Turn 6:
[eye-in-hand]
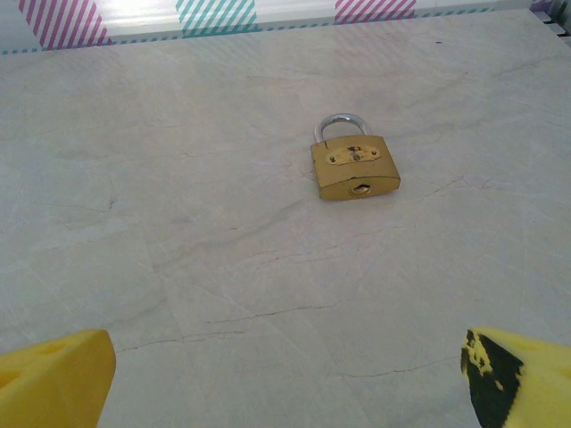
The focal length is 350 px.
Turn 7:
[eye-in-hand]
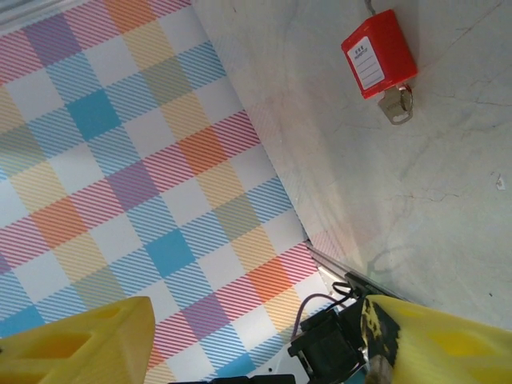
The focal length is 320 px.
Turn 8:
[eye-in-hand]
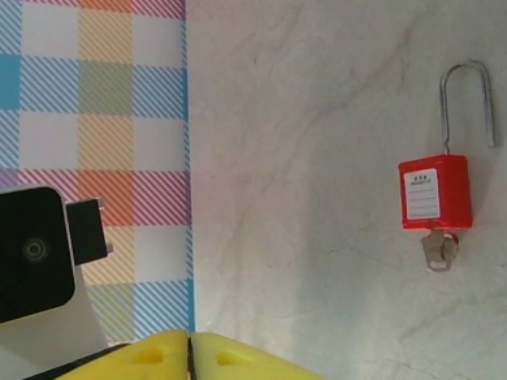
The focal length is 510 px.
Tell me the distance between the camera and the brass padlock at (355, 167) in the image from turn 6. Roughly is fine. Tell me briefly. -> 8 in.
